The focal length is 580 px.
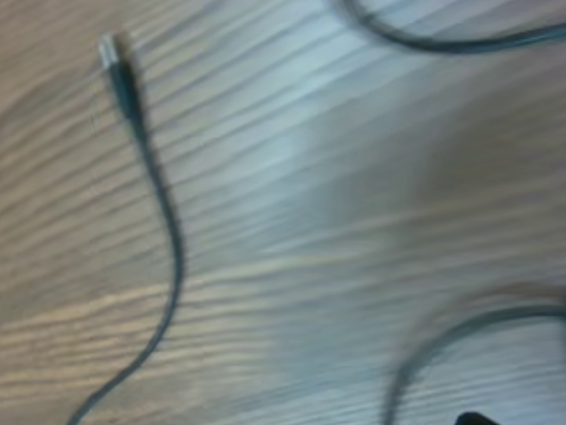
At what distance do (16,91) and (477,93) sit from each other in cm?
22.7

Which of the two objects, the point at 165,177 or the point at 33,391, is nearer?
the point at 165,177

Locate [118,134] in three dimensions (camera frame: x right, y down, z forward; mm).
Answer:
(-85, -40, 291)

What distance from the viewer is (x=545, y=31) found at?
249mm

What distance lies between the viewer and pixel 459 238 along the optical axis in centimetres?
27.3

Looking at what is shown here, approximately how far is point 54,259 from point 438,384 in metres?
0.213

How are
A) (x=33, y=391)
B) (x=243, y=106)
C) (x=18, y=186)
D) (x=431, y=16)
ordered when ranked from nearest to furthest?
(x=431, y=16) → (x=243, y=106) → (x=18, y=186) → (x=33, y=391)

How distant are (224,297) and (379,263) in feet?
0.263

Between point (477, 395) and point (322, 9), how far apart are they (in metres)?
0.193

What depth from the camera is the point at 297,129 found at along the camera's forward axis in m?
0.274

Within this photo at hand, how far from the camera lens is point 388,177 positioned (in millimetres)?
272

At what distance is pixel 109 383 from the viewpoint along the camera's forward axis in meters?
0.327

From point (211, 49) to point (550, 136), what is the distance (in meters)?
0.151

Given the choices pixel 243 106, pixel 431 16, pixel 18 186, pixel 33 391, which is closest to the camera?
pixel 431 16

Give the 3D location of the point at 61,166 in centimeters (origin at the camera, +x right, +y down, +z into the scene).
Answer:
(-12.0, -2.5, 30.1)

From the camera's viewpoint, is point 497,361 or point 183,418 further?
point 183,418

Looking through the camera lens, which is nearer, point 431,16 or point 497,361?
point 431,16

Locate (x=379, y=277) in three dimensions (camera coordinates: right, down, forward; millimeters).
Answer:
(44, 31, 283)

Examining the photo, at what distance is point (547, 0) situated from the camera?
246 mm

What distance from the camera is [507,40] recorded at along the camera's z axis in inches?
9.89

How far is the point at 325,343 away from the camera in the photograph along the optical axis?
29.6 centimetres

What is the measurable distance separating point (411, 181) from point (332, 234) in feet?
0.142

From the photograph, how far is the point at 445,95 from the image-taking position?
26.0cm
